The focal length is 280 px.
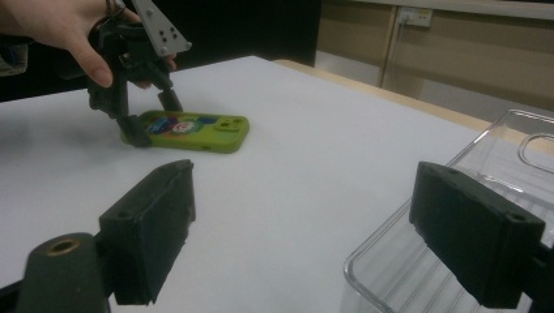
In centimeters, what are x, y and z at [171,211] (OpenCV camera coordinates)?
(-2.9, 1.5, 7.8)

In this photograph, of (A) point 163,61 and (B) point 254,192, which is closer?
(B) point 254,192

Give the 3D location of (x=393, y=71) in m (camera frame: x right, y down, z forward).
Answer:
(0.716, -0.530, 1.719)

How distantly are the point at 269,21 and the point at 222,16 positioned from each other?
26.0cm

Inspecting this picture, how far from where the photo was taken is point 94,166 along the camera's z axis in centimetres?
30.0

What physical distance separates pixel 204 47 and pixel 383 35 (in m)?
1.099

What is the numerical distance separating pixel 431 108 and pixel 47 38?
1.728 ft

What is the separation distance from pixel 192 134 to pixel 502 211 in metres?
0.316

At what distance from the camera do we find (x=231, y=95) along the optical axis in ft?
1.546

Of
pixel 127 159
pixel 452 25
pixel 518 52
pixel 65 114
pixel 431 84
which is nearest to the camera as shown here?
pixel 127 159

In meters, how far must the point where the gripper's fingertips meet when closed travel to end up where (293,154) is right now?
0.214

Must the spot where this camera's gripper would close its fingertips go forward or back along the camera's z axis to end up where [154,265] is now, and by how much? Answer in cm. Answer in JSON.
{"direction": "back", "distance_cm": 4.3}

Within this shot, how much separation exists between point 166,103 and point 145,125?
5.0cm

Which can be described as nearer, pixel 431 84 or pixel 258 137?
pixel 258 137

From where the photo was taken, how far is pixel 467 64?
1411 mm

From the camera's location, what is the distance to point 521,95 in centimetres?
129.2

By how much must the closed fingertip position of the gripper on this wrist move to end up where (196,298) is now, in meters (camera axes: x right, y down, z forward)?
(-0.061, 0.083, 0.070)

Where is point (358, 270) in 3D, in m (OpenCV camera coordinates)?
(0.041, 0.056, 0.141)

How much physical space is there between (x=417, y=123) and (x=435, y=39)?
54.15 inches

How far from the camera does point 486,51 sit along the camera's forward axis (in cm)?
133.0

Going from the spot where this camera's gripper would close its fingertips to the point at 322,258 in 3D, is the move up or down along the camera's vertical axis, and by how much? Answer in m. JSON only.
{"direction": "down", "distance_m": 0.067}

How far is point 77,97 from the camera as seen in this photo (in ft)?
1.485

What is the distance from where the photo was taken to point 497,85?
53.05 inches

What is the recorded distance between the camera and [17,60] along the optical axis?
28.1 centimetres

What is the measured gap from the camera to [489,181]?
0.280m

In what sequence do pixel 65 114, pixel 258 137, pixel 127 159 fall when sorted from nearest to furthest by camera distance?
pixel 127 159
pixel 258 137
pixel 65 114

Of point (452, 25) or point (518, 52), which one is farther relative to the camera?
point (452, 25)
